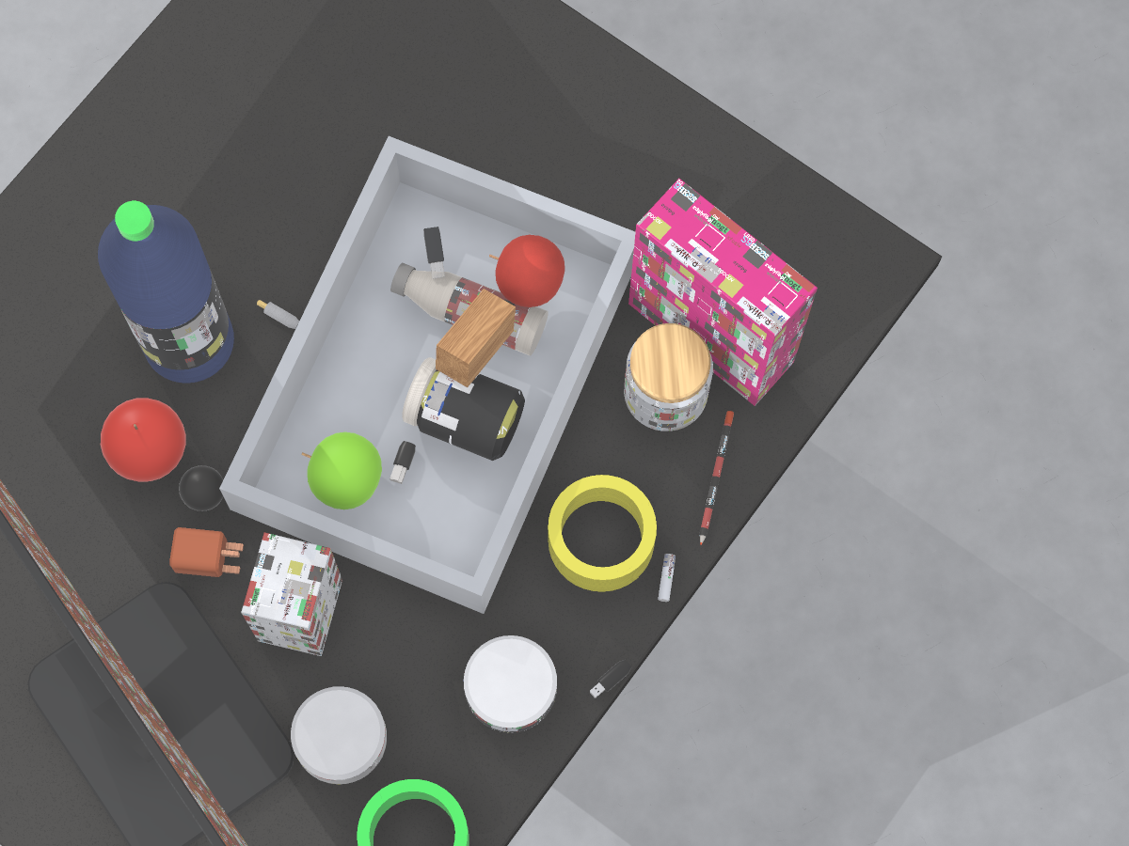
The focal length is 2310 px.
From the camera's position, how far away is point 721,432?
7.231 ft

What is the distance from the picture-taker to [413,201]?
2269mm

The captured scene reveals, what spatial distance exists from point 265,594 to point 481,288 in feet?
1.23

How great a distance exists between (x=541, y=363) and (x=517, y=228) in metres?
0.14

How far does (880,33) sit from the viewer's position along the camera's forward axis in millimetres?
3007

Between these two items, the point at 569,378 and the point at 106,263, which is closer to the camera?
the point at 106,263

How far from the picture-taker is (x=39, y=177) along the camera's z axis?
227.7cm

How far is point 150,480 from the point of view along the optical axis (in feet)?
7.07

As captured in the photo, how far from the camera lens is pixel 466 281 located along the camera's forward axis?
2.20 metres

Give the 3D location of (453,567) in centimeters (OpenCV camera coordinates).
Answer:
(-10.3, 13.5, 216.0)

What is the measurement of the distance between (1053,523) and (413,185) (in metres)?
0.99

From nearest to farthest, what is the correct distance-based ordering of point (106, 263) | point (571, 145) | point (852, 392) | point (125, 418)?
point (106, 263) → point (125, 418) → point (571, 145) → point (852, 392)

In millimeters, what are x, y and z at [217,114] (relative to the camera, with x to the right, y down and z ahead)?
(-345, -307, 2298)

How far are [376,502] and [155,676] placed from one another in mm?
260

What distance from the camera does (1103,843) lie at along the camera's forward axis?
2.70m

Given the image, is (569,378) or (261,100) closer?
(569,378)

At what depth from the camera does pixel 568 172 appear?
2.28 meters
